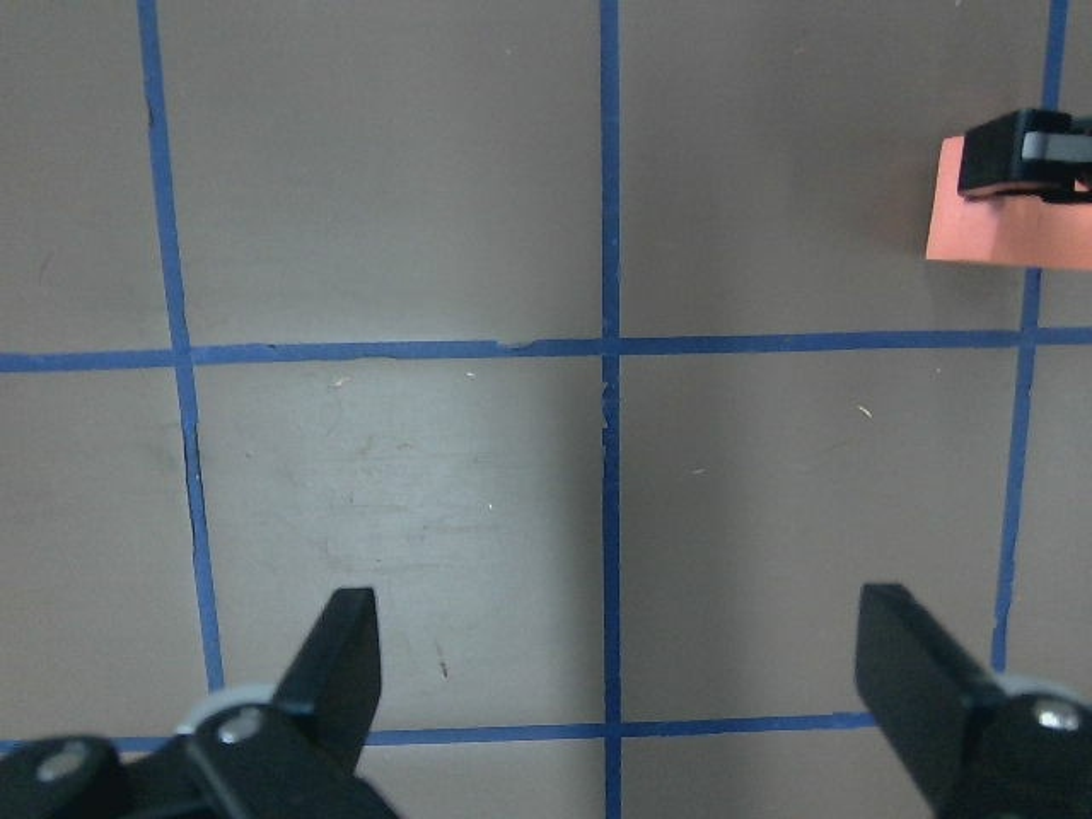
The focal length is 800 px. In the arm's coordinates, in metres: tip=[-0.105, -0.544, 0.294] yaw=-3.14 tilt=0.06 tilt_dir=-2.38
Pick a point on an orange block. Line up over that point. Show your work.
Orange block: at (1014, 231)
Going straight down, the gripper lands at: (568, 390)
Offset right in the picture ≈ 0.208 m
Offset up in the picture ≈ 0.081 m
Picture right, in the arm's axes = (cos(yaw), sin(yaw)) = (cos(-3.14), sin(-3.14)) = (-1.000, -0.002)
Picture up, in the arm's axes = (-sin(yaw), cos(yaw)) = (0.002, -1.000)
Move = offset right * picture right + offset up * picture up = 0.208 * (-1.000, -0.002) + 0.081 * (0.002, -1.000) = (-0.208, -0.081) m
Goal = tip + move = (-0.105, -0.544) + (-0.208, -0.081) = (-0.313, -0.625) m
Length of the move = sqrt((-0.208)^2 + (-0.081)^2) = 0.223 m
Lined up to begin with (within 0.02 m)? 0.223 >= 0.02, so no
